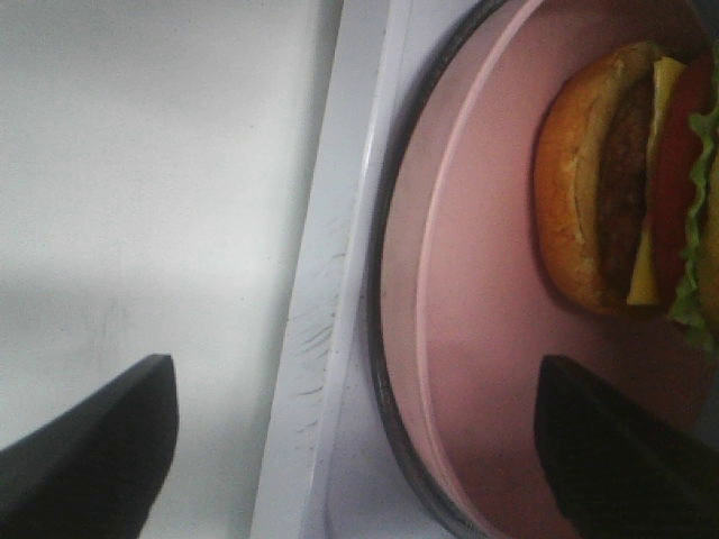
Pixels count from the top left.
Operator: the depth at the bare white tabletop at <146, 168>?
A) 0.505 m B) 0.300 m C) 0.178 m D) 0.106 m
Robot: C
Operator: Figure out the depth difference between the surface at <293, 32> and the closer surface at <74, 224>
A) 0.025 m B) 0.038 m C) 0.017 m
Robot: B
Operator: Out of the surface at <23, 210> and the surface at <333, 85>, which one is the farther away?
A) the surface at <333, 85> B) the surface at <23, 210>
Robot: A
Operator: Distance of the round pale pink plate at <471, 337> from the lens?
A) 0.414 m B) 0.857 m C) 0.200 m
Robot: C
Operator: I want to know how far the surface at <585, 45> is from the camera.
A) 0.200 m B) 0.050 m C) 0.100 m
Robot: A
